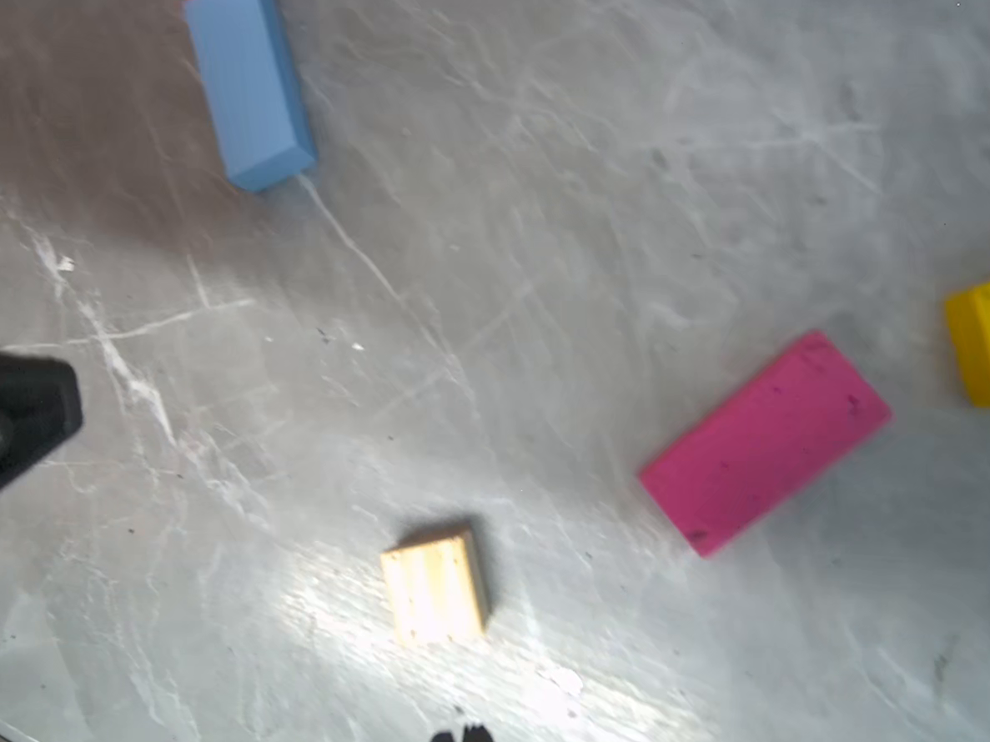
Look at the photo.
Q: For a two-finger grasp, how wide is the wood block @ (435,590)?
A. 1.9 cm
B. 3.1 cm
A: B. 3.1 cm
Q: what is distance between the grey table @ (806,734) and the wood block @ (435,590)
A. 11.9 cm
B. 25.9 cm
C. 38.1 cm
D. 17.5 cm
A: A. 11.9 cm
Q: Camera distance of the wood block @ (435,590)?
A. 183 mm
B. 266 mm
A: A. 183 mm
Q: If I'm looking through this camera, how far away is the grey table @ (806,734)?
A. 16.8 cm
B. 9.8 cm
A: A. 16.8 cm
